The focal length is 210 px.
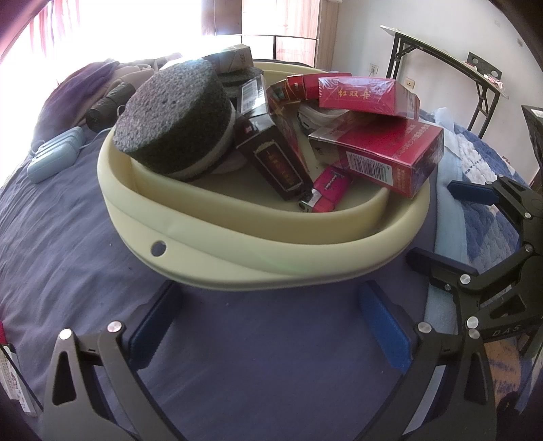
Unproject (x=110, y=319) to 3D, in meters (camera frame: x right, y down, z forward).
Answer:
(-0.111, 0.067, 0.103)

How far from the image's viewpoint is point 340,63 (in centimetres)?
159.0

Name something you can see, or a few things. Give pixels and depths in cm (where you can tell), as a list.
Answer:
- round dark sponge block [176,115]: 7.9 cm
- folding table [452,62]
- pale yellow basin [237,267]: 7.5 cm
- dark roll [108,105]: 22.3 cm
- pink lighter [327,193]
- light blue case [56,156]

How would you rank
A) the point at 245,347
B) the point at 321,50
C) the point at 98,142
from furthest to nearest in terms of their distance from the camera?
1. the point at 321,50
2. the point at 98,142
3. the point at 245,347

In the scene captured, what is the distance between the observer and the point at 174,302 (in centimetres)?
10.6

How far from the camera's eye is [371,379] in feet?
0.30

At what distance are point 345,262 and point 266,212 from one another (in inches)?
1.56

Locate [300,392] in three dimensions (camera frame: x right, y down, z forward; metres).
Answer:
(0.018, 0.096, 0.089)

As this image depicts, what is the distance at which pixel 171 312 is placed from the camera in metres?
0.10

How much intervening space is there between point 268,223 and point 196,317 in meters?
0.07

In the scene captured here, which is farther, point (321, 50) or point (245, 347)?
point (321, 50)

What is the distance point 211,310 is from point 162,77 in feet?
0.47

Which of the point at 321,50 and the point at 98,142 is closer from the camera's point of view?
the point at 98,142

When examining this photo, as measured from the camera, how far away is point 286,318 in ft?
0.38

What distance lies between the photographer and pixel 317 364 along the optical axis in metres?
0.10

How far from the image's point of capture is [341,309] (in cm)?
12.0

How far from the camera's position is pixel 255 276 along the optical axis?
7.4cm

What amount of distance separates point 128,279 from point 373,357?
0.571 ft
